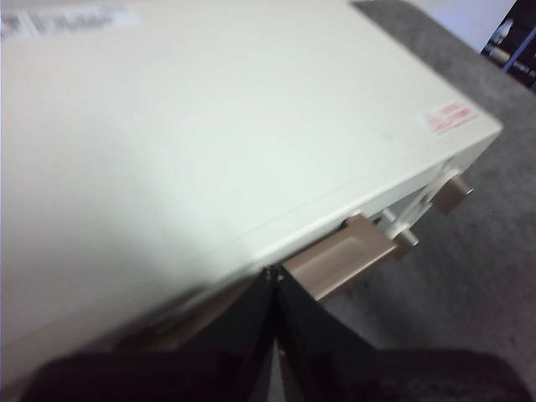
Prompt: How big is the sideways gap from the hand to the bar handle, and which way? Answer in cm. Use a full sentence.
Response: Measured left/right from the fingertips, the bar handle sits 3.5 cm right.

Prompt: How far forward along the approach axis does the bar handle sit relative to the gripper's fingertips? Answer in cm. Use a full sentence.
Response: Ignoring sideways offset, the bar handle is ahead of the fingertips along the tool axis by 6.1 cm.

